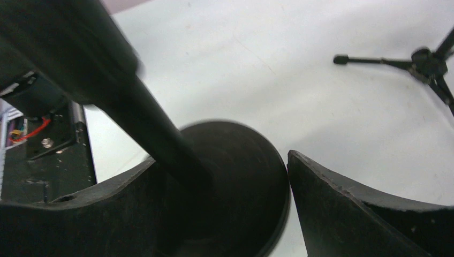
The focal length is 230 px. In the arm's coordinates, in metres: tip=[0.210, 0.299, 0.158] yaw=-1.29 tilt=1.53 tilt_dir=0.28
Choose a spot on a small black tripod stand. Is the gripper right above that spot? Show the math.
Small black tripod stand: pixel (426, 67)
Spot straight below the gripper: (228, 155)
Gap right in the image ≈ 0.260 m
Gap up in the image ≈ 0.178 m
Image right, in the arm's axes = (cos(yaw), sin(yaw)) = (cos(-1.29), sin(-1.29)) = (0.277, -0.961)
Image up, in the arm's axes = (-sin(yaw), cos(yaw)) = (0.961, 0.277)
Move = gap right × image right + gap up × image up = 0.260 × (0.277, -0.961) + 0.178 × (0.961, 0.277) = (0.243, -0.201) m
New position = tip + move = (0.210, 0.299) + (0.243, -0.201) = (0.453, 0.098) m
Length of the move = √(0.243² + (-0.201)²) = 0.315 m
Lined up (within 0.02 m)? 0.315 ≥ 0.02, so no
